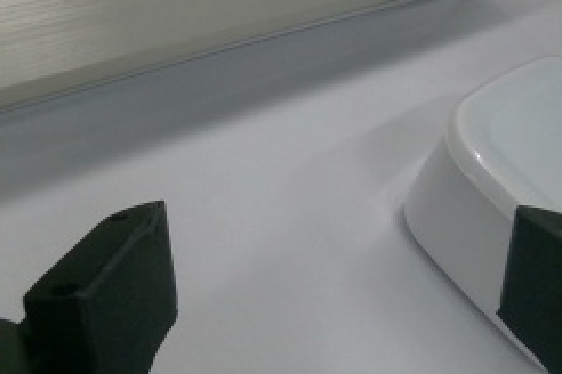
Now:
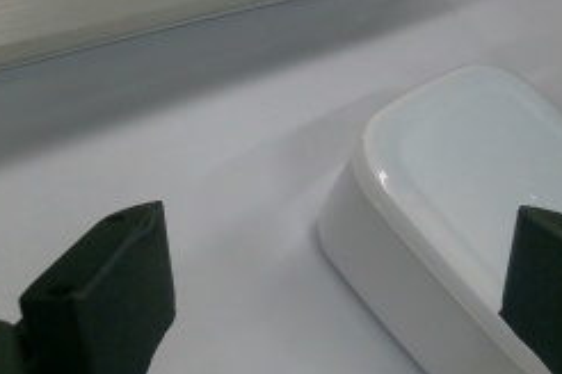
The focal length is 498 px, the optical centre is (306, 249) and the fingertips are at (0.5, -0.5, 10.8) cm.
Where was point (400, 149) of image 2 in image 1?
[491, 131]
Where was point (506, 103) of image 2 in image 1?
out of view
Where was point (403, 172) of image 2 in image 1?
[495, 150]
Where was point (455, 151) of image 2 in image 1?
[541, 133]
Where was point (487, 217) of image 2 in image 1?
out of view
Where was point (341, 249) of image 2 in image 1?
[427, 230]
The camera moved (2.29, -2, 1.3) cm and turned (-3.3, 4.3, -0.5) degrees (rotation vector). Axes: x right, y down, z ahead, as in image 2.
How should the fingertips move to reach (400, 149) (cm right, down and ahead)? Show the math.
In image 1: (491, 131)
Lens distortion: small
Without the rotation = (491, 131) rotated by (3.3, -4.3, 0.5) degrees = (453, 105)
Disparity in x = 453 - 400 = 53 px
Pixels from centre = 453 - 306 = 147 px
Depth = (focal length * move right - pixels from centre * move ahead) / disparity = (498 * 2.29 - 147 * 1.3) / 53 = (1140.42 - 191.1) / 53 = 949.32 / 53 = 17.9 cm
Right of the camera = (x - centre x) * depth / focal length = (400 - 306) * 17.9 / 498 = 3.4 cm
Down from the camera = (y - centre y) * depth / focal length = (149 - 249) * 17.9 / 498 = -3.6 cm
From the fingertips = (right, down, depth) - fingertips = (3.4, -3.6, 17.9) - (0.5, -0.5, 10.8) = (2.9, -3.1, 7.1) cm
Is that point where the fingertips would close? no
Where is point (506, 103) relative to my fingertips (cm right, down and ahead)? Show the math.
In image 1: out of view, so can't triangulate
Depth: about 21.0 cm
Right of the camera = (x - centre x) * depth / focal length = (506 - 306) * 21.0 / 498 = 8.4 cm
Down from the camera = (y - centre y) * depth / focal length = (103 - 249) * 21.0 / 498 = -6.2 cm
From the fingertips = (right, down, depth) - fingertips = (8.4, -6.2, 21.0) - (0.5, -0.5, 10.8) = (7.9, -5.7, 10.2) cm
Is that point where the fingertips would close? no
